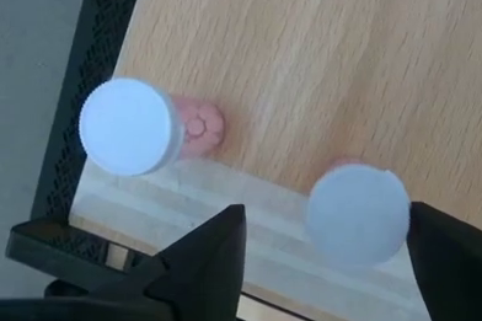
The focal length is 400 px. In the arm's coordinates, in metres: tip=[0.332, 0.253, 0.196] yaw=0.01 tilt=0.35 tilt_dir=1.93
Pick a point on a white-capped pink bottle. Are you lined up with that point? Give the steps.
White-capped pink bottle: at (358, 213)
Going straight down, the gripper lands at: (326, 221)
Offset right in the image ≈ 0.009 m
Offset up in the image ≈ 0.004 m
Image right, in the arm's axes = (cos(yaw), sin(yaw)) = (cos(0.01), sin(0.01)) = (1.000, 0.010)
Image up, in the arm's axes = (-sin(yaw), cos(yaw)) = (-0.010, 1.000)
Move = offset right × image right + offset up × image up = 0.009 × (1.000, 0.010) + 0.004 × (-0.010, 1.000) = (0.009, 0.004) m
New position = tip + move = (0.332, 0.253) + (0.009, 0.004) = (0.341, 0.257) m
Length of the move = √(0.009² + 0.004²) = 0.010 m
Lined up (within 0.02 m)? 0.010 < 0.02, so yes
